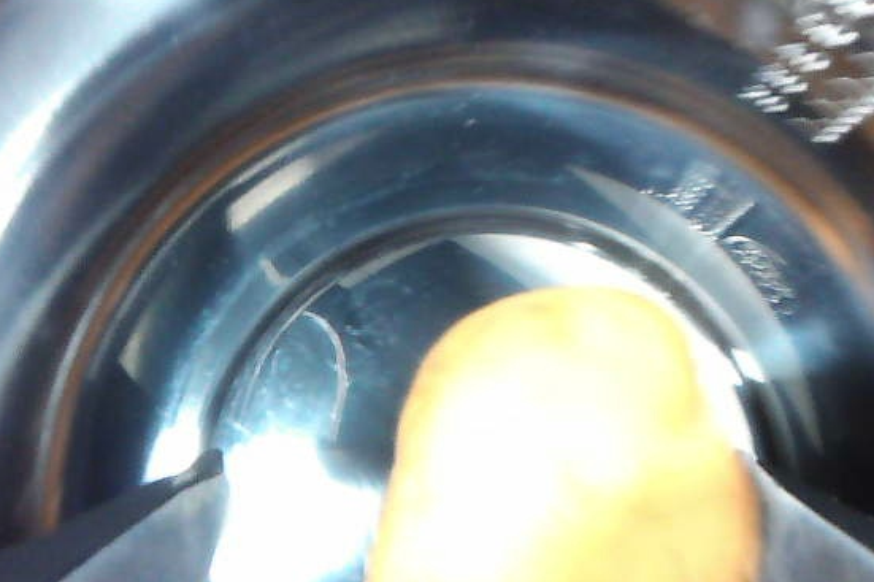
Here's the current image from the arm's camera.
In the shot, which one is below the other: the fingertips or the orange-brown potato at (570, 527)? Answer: the orange-brown potato at (570, 527)
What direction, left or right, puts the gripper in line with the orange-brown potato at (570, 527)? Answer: right
